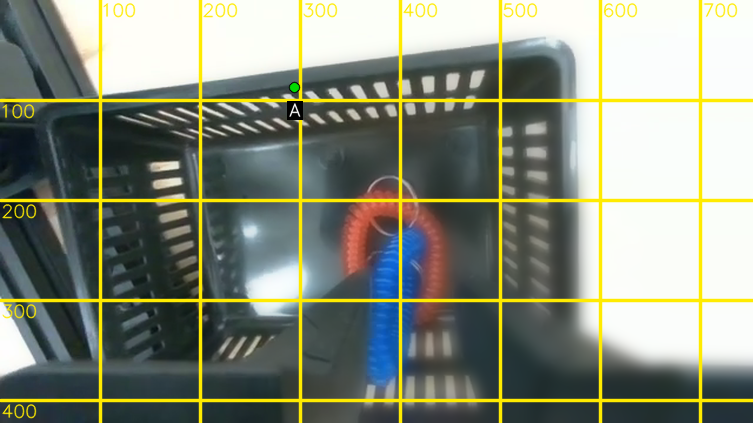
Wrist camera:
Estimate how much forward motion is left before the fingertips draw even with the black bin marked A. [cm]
about 1.5 cm
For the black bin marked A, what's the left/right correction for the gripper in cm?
3.4 cm left
